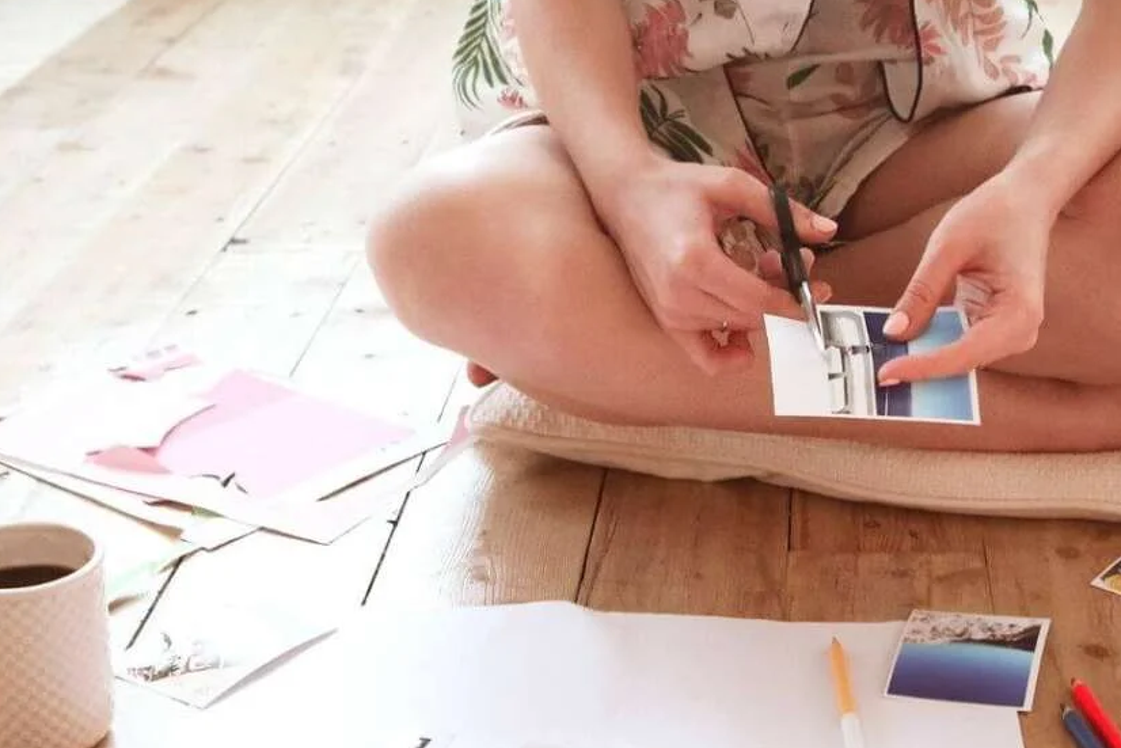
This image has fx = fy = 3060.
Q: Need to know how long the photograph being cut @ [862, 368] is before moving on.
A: 0.10 m
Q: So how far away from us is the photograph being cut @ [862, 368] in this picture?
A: 1.44 m
